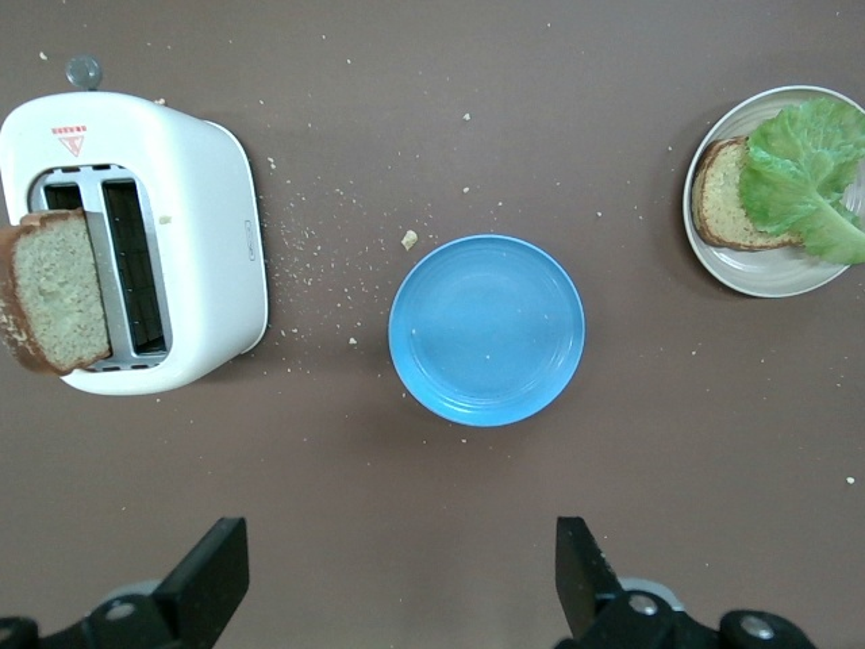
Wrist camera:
Question: Moving the white toaster away from the photo's centre by pulling: which side is the puller on, right or left?
Answer: Left.

Question: From the wrist camera's view, if the gripper slides left, is it moving toward or away from the white toaster?
Answer: Toward.

